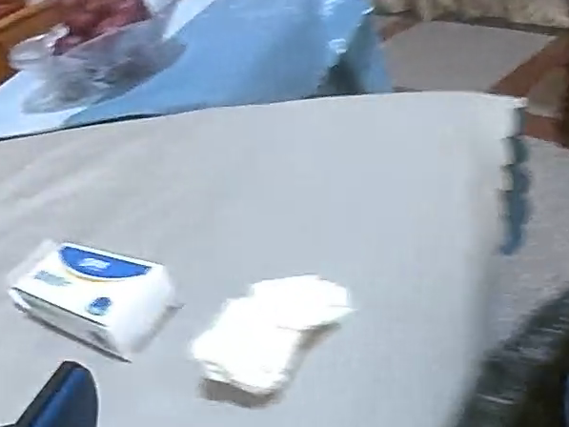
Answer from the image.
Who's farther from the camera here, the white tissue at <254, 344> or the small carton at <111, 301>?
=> the small carton
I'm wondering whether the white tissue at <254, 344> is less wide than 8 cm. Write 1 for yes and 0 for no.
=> 1
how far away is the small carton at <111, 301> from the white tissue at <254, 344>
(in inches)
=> 4.0 in
